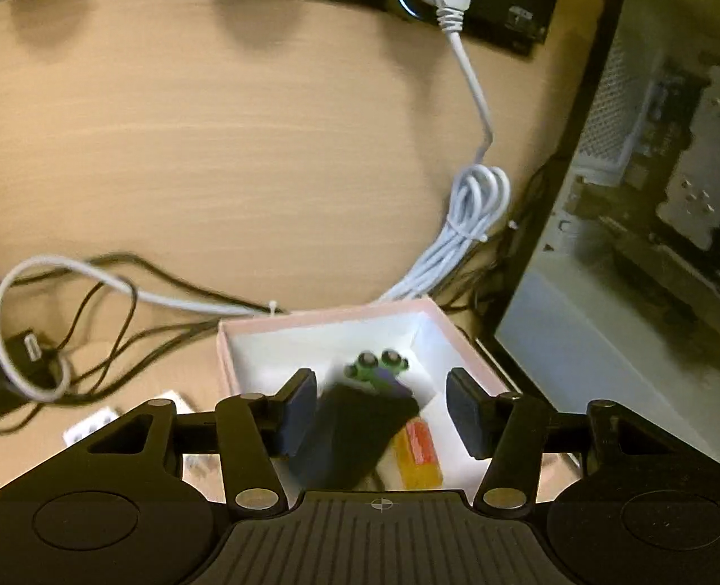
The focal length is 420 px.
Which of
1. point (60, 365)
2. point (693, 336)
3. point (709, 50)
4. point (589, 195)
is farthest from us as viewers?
point (589, 195)

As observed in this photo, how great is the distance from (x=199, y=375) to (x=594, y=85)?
399 millimetres

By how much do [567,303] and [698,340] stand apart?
121 mm

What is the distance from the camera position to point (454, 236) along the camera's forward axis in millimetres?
374

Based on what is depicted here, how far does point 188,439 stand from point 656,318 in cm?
35.8

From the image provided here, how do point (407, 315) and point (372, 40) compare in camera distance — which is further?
point (407, 315)

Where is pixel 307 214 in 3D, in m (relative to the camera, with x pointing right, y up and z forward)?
(-0.044, 0.065, 0.346)

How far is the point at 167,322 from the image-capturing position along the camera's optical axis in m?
0.353

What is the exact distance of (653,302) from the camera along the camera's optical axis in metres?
0.300

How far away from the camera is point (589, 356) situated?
0.305 meters

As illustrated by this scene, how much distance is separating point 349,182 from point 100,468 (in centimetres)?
30.9

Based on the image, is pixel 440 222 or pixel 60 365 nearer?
pixel 60 365

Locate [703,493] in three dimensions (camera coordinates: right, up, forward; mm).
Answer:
(59, -36, 49)

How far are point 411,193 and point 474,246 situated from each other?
0.093m

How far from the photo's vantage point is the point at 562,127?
1.291ft

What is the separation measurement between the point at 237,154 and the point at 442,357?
0.794 feet

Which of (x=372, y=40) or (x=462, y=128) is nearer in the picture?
(x=372, y=40)

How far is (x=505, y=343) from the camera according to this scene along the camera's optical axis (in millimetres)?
392

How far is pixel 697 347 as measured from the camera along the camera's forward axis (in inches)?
10.00

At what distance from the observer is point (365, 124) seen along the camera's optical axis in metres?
0.317

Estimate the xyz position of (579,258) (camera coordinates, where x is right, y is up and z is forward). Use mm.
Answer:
(219, 32, 383)

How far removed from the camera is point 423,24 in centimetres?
27.7

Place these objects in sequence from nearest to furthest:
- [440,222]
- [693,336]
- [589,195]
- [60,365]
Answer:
1. [693,336]
2. [60,365]
3. [589,195]
4. [440,222]
